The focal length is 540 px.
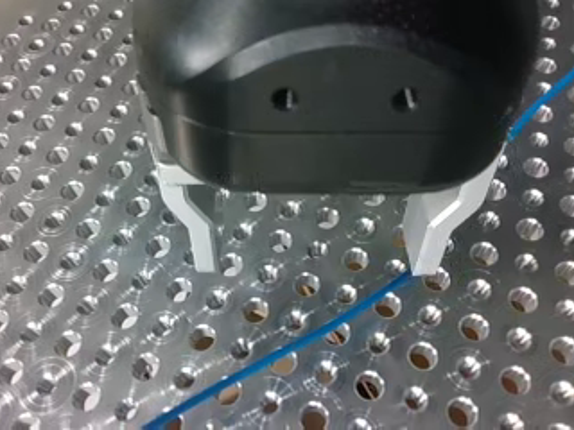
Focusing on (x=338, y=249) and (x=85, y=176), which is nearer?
(x=338, y=249)

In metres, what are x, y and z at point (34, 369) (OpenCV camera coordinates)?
(-0.083, 0.051, 0.176)

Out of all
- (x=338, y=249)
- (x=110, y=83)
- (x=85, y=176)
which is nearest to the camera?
(x=338, y=249)

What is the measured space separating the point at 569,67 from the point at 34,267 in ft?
0.76

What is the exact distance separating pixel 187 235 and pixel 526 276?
120 mm

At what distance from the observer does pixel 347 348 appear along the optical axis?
6.95 inches

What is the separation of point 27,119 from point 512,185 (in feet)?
0.66

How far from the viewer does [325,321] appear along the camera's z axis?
0.18 meters

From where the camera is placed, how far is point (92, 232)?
0.672 feet

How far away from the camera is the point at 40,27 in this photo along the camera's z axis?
0.27m

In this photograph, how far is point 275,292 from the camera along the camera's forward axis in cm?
18.8

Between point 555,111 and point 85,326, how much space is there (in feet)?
0.65

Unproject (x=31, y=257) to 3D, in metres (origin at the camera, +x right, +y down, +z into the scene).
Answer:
(-0.094, 0.016, 0.199)

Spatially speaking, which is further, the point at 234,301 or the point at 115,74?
the point at 115,74

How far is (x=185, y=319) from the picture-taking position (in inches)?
7.23

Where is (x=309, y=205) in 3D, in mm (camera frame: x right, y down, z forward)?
(8, -4, 206)

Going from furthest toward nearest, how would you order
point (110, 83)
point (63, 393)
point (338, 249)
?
1. point (110, 83)
2. point (338, 249)
3. point (63, 393)

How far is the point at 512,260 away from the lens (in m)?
0.19

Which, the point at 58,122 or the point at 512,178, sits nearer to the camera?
the point at 512,178

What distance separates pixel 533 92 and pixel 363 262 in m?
0.11

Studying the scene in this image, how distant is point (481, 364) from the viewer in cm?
17.2

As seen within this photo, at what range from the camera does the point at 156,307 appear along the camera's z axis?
0.612ft

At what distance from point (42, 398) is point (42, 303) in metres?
0.03
